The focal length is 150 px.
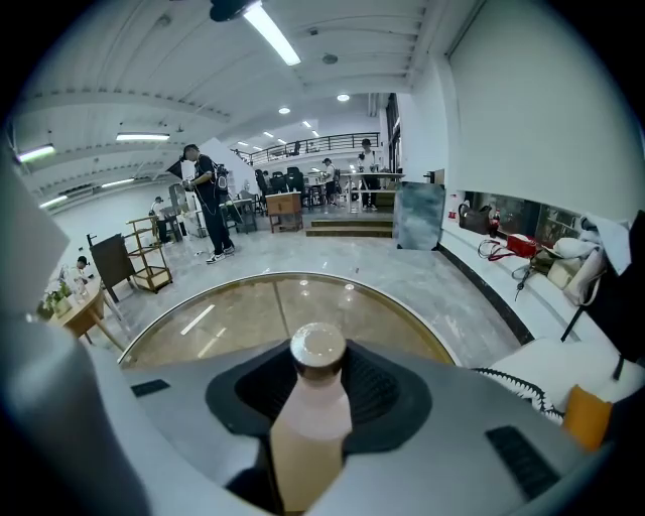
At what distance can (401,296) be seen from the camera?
0.95 m

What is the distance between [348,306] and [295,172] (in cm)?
371.2

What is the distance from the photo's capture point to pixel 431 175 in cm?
150.4

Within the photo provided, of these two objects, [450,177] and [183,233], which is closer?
[450,177]

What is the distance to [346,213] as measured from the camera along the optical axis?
3072mm

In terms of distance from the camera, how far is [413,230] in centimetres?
161.8

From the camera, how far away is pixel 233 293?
1.253 ft

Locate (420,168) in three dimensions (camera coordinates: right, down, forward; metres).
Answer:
(1.546, -1.508, 1.932)

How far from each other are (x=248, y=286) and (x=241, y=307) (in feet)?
0.20

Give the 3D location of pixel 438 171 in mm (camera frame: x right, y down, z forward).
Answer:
(1394, -1111, 1403)

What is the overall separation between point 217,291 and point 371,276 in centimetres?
110.4

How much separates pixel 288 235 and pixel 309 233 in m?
0.43

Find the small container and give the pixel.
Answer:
[311,408]

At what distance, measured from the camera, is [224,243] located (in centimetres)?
201.6

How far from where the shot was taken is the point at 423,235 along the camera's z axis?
5.276ft

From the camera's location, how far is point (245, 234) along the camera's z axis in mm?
3155

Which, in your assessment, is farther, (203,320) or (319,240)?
(319,240)
